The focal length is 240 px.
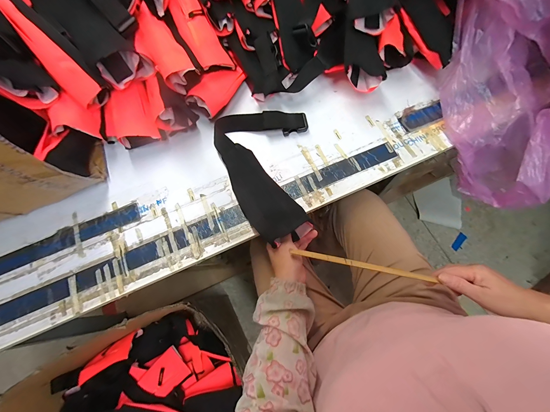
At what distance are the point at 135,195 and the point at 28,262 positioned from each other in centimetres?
22.7

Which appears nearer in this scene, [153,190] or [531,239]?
[153,190]

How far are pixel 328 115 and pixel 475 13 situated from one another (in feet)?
1.002

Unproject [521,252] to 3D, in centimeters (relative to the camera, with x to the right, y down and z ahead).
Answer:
(114.4, 21.5, 112.6)

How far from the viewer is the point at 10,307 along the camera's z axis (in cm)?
44.6

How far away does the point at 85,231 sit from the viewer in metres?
0.491

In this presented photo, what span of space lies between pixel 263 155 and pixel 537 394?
0.488 metres

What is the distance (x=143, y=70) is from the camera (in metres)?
0.506

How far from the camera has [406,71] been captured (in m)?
0.583

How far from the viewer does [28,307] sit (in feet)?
1.460

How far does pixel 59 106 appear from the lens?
1.474 feet

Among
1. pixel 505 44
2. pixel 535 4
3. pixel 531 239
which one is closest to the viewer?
pixel 535 4

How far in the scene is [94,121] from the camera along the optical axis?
481 mm

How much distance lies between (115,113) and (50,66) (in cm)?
11.2

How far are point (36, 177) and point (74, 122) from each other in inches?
4.99

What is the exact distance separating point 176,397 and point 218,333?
0.904 ft

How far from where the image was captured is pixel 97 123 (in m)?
0.485

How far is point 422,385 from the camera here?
21.6 centimetres

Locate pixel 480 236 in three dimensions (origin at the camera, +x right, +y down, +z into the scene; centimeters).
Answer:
(98.0, 14.5, 115.9)

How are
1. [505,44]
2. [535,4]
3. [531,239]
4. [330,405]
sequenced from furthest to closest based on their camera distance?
[531,239] > [505,44] > [535,4] > [330,405]

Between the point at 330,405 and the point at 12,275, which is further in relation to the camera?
the point at 12,275

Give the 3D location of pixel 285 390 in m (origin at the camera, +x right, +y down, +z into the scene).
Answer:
(0.014, 0.238, 0.313)

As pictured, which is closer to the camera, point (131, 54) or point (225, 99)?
point (131, 54)
